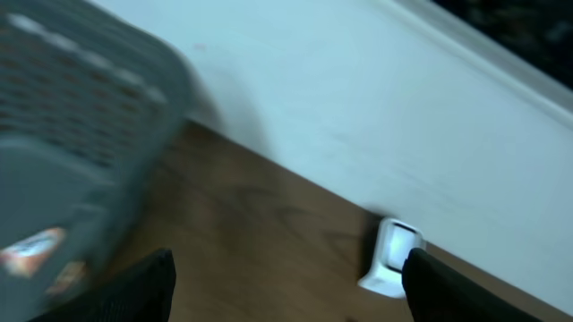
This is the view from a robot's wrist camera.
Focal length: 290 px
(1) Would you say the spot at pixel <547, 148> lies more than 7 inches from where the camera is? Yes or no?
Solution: yes
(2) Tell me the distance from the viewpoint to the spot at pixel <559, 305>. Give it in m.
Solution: 0.706
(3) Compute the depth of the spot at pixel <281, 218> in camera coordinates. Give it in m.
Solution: 0.550
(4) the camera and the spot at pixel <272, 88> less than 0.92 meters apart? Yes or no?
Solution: yes
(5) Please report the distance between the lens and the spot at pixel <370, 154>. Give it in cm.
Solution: 51.2
